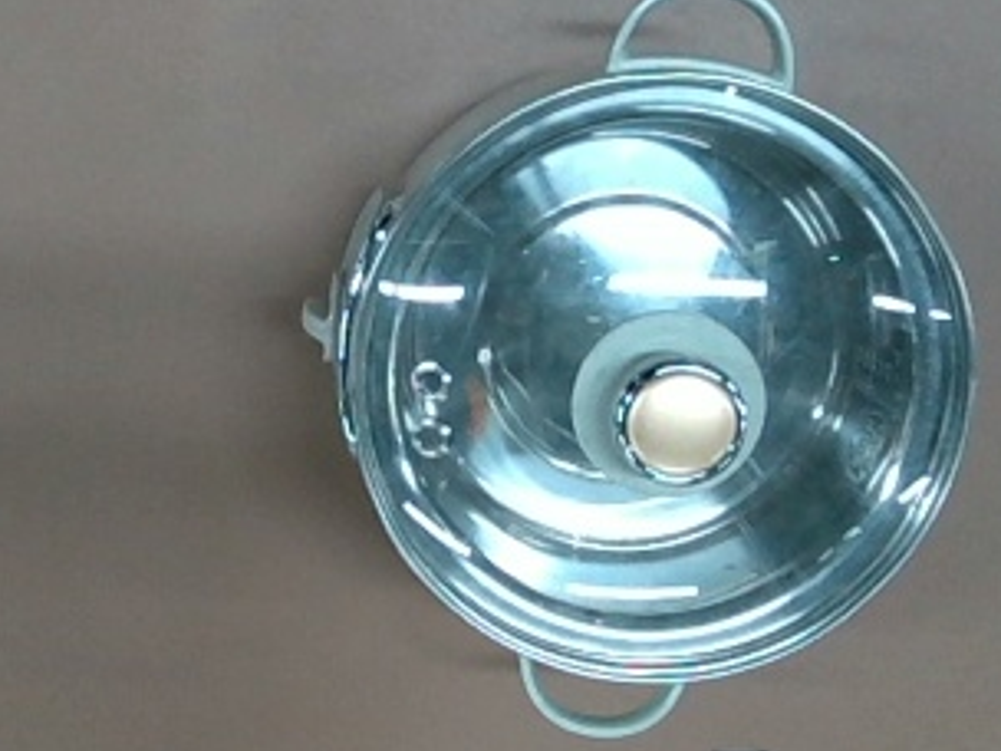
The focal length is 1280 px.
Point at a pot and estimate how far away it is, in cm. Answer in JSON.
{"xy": [650, 340], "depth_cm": 45.8}
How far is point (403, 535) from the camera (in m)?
0.502
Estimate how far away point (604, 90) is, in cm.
48.3
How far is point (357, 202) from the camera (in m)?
0.611
